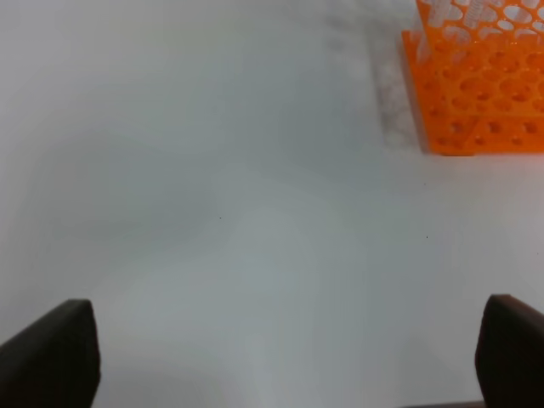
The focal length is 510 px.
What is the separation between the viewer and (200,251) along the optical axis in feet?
1.344

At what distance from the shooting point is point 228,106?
0.501 metres

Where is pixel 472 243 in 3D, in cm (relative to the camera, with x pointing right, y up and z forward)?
(16.5, -3.2, 43.7)

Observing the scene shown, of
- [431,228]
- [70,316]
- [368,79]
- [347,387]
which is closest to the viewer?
[70,316]

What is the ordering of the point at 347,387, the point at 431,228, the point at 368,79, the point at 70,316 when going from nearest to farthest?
1. the point at 70,316
2. the point at 347,387
3. the point at 431,228
4. the point at 368,79

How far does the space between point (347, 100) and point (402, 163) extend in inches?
3.53

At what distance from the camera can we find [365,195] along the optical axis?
456 millimetres

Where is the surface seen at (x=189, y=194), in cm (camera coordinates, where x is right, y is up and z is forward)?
(-7.4, 1.0, 43.9)

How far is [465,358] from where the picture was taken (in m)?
0.112

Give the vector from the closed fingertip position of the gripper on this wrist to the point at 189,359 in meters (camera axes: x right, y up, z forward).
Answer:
(-0.064, -0.077, 0.238)

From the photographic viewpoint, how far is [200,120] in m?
0.488

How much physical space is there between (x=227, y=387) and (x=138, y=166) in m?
0.205

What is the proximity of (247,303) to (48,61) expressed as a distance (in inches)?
12.70

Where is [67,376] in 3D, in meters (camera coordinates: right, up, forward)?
(-0.036, -0.029, 0.089)

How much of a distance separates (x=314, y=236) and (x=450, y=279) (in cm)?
11.4

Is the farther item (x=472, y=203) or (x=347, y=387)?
(x=472, y=203)

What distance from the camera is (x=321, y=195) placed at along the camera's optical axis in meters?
0.452

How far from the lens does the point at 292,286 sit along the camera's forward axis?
0.400 m

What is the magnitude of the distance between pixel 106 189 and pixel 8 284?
104mm

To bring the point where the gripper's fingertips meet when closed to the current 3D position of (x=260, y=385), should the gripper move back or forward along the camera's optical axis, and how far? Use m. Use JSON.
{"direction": "forward", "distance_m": 0.232}

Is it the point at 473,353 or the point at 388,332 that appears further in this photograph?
the point at 388,332

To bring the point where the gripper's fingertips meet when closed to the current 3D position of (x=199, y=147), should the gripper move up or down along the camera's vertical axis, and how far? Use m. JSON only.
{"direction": "up", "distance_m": 0.083}

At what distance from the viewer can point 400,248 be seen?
1.406 ft

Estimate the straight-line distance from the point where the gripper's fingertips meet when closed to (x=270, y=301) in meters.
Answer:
0.271

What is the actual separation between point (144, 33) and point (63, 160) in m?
0.182

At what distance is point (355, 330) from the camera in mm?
385
